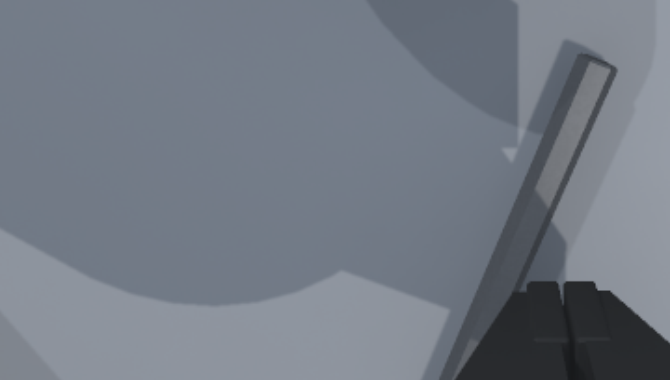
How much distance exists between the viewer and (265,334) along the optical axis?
5.73 inches

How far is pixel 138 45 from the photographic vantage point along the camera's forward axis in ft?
0.435

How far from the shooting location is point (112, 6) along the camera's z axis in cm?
13.1

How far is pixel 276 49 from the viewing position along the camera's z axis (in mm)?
128
